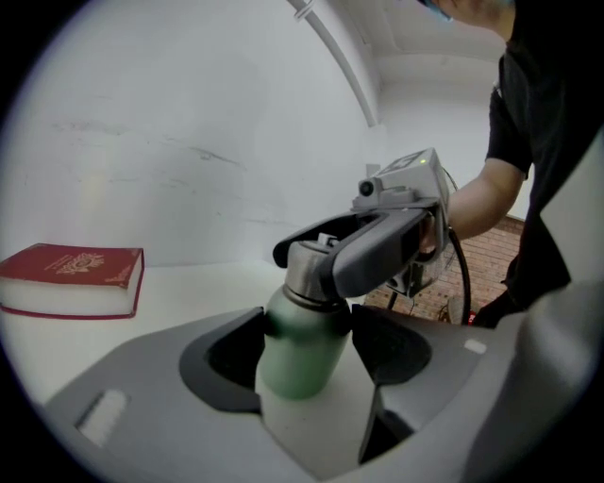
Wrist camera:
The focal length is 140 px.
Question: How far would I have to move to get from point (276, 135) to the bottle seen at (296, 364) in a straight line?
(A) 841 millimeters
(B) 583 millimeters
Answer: (B) 583 millimeters

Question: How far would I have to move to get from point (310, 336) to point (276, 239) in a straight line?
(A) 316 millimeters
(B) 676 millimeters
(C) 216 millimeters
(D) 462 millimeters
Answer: (D) 462 millimeters

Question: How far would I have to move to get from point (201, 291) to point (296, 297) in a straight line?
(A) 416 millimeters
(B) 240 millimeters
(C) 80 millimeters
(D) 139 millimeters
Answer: (B) 240 millimeters

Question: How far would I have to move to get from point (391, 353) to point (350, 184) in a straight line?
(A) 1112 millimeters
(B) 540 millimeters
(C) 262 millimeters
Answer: (A) 1112 millimeters

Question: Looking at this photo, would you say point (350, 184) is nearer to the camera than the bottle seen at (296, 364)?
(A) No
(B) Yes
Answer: (A) No

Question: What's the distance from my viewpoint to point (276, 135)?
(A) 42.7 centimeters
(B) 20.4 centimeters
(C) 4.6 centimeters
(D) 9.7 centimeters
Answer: (A) 42.7 centimeters

